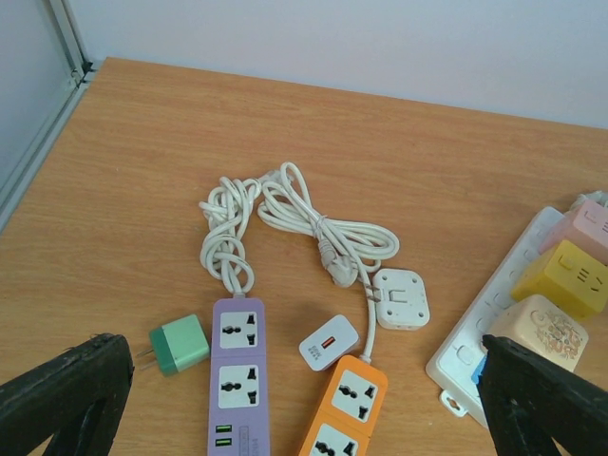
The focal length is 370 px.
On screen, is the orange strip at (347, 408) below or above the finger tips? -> below
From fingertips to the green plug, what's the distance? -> 27.0 cm
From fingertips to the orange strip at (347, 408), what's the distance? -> 25.7 cm
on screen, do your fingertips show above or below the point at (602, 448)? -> above
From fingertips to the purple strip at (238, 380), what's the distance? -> 25.0 cm
